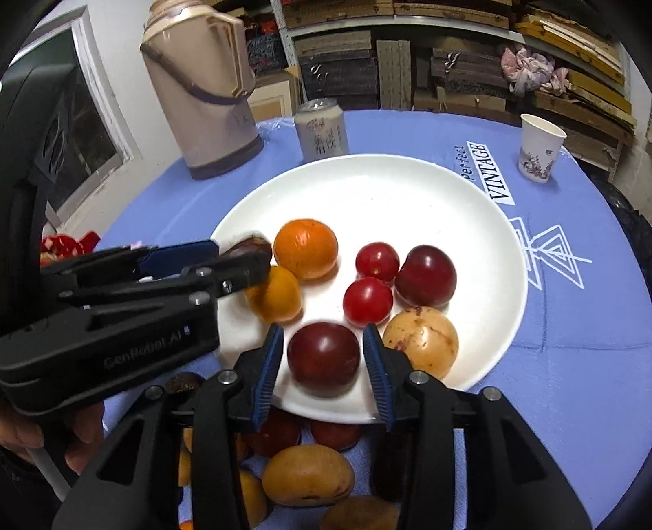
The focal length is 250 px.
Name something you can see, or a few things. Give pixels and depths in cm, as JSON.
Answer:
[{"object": "tan fruit", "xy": [422, 341], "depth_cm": 11.0}, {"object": "white plate", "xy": [387, 192], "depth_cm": 24.6}]

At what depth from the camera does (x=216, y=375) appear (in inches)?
2.98

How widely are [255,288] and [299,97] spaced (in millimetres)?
1309

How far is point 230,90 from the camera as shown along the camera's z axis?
31.2 cm

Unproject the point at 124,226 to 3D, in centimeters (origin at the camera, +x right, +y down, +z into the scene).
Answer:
(-37.4, -8.0, 36.1)

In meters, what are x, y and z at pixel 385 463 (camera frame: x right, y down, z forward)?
(0.032, 0.100, 0.097)

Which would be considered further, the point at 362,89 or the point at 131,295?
the point at 362,89

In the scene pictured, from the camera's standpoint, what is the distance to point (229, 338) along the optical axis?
0.155 m

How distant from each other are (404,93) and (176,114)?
111.0cm

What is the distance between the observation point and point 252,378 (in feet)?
0.256

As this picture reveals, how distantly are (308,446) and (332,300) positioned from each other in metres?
0.105

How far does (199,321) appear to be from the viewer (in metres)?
0.066

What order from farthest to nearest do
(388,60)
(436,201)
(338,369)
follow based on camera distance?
(388,60) > (436,201) > (338,369)

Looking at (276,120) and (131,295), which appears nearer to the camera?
(131,295)

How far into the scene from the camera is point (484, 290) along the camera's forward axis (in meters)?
0.152

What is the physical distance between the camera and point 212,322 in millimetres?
71

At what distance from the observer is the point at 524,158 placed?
0.236m

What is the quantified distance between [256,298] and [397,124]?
16.28 inches
